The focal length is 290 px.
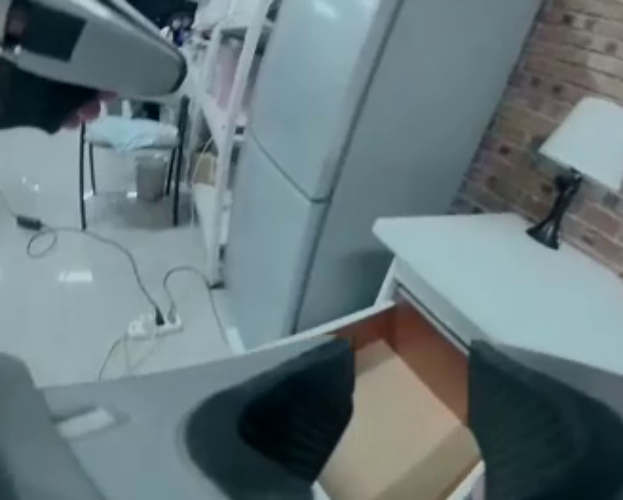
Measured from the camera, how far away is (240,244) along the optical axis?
3.365ft

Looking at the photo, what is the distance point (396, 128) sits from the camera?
1.854 feet

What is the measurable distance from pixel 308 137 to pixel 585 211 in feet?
2.46

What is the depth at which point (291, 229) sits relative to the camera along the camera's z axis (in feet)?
2.16

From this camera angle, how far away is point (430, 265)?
14.56 inches

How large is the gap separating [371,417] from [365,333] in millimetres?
142

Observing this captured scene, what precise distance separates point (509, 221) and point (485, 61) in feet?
1.45

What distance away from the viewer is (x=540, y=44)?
1.792 feet

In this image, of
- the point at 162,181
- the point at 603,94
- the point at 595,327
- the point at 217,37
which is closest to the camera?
the point at 595,327

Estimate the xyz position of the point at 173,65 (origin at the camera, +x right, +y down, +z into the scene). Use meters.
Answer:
(-0.076, -0.088, 0.132)

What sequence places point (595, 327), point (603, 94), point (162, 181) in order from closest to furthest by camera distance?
point (595, 327)
point (603, 94)
point (162, 181)

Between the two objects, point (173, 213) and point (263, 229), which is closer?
point (263, 229)

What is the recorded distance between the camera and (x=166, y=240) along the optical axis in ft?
4.93

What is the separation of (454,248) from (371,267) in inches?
16.62

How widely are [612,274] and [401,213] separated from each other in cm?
60.6

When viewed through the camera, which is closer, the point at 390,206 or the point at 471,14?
the point at 471,14

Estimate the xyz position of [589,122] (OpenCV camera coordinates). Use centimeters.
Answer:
(56.1, -25.2, 37.0)

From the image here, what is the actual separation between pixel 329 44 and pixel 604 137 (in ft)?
2.01

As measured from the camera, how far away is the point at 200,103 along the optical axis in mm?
1615

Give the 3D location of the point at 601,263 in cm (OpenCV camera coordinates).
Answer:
(74.6, 7.4, 51.9)

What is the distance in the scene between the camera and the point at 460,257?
406 mm

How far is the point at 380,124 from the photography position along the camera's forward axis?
54.1 centimetres

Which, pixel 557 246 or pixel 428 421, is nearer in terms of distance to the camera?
pixel 428 421
